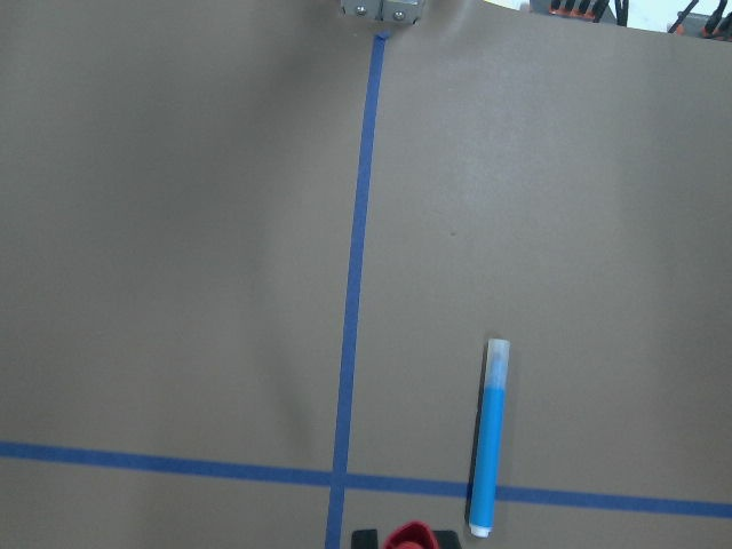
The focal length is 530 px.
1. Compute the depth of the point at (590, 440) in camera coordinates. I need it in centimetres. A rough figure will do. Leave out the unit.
39
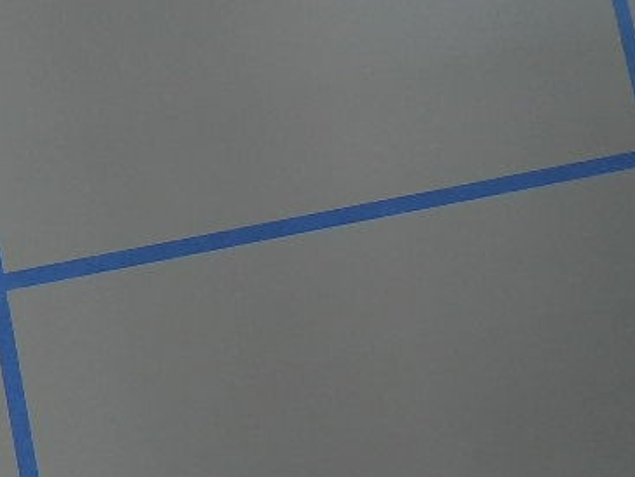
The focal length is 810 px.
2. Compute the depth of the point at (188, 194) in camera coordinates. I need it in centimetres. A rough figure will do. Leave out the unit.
47
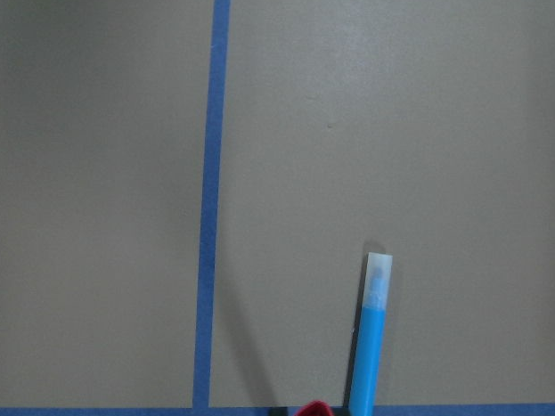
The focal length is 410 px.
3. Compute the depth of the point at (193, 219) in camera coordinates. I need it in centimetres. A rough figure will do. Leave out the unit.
26
